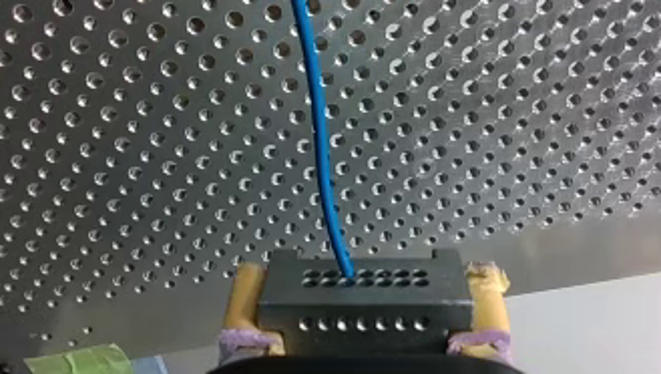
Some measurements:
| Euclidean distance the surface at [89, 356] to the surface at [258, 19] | 28.5 cm |
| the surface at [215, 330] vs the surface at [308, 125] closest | The surface at [308, 125] |
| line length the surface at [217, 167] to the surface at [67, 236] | 11.0 cm |
